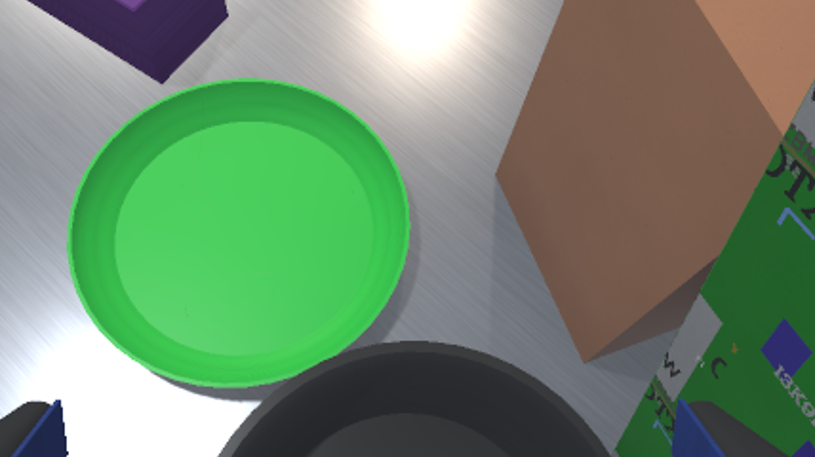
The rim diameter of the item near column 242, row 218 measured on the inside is 131 mm.
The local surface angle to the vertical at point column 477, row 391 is 18°.
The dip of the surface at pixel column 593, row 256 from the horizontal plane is 90°.
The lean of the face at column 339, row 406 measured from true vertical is 21°.
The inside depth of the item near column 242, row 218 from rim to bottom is 12 mm.
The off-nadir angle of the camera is 24°.
